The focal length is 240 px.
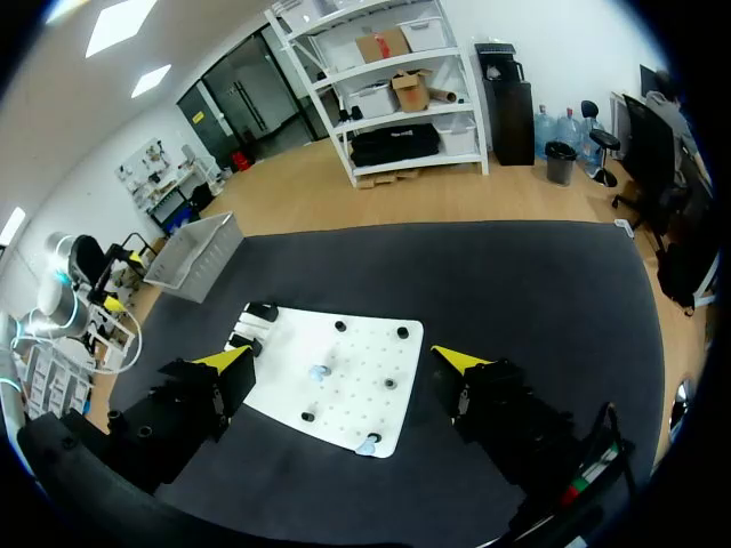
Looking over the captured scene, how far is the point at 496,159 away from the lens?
1.674 metres

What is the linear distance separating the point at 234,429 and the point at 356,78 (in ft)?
7.508

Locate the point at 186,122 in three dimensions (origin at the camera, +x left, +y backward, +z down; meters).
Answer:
(3.344, -3.436, -2.949)

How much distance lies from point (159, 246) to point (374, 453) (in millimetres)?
4425

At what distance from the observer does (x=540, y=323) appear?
0.207 meters

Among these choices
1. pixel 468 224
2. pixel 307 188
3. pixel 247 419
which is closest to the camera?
pixel 247 419

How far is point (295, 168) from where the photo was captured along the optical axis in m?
3.015

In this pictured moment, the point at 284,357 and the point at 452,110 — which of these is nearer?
the point at 284,357

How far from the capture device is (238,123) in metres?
3.454

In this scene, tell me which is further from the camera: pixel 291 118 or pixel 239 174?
pixel 239 174

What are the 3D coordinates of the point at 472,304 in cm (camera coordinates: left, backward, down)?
(-14.6, -26.2, 4.5)

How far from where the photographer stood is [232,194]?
11.361ft

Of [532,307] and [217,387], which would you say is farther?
[532,307]

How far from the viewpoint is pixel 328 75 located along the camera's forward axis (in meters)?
1.502

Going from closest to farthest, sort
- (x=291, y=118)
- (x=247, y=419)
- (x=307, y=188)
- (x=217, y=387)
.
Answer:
1. (x=217, y=387)
2. (x=247, y=419)
3. (x=307, y=188)
4. (x=291, y=118)

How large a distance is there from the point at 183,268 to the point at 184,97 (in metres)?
4.926

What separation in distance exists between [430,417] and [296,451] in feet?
0.514

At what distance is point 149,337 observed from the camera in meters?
0.486

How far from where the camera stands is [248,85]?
2.837 m

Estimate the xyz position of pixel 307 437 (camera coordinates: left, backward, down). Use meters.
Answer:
(0.049, -0.224, 0.197)

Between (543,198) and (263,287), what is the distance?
1.749 m

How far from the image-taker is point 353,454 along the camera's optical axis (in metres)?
0.197

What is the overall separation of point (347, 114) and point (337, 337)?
1887 millimetres
